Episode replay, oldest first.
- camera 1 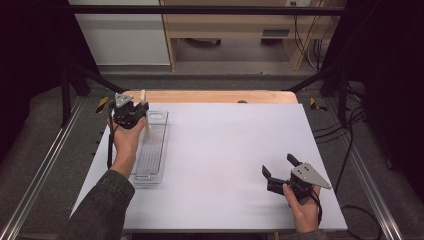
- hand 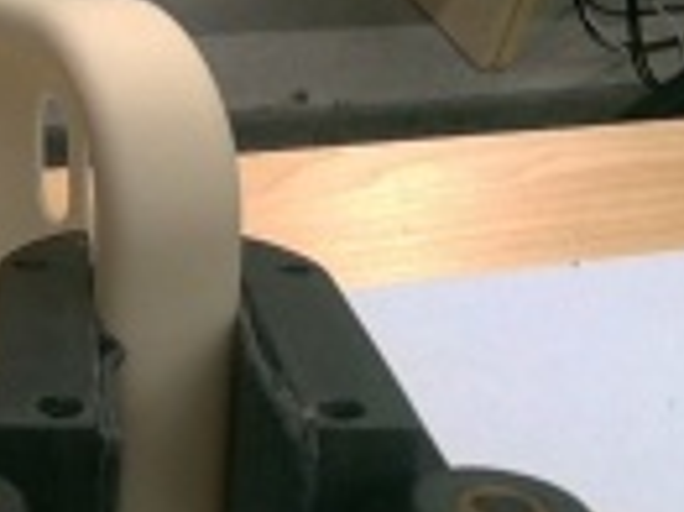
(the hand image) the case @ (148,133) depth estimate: 9.2 centimetres
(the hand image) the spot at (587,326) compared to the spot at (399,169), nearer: the spot at (587,326)
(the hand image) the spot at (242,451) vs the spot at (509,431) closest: the spot at (242,451)
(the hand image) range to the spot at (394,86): 171.0 centimetres
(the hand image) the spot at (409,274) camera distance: 40.1 centimetres
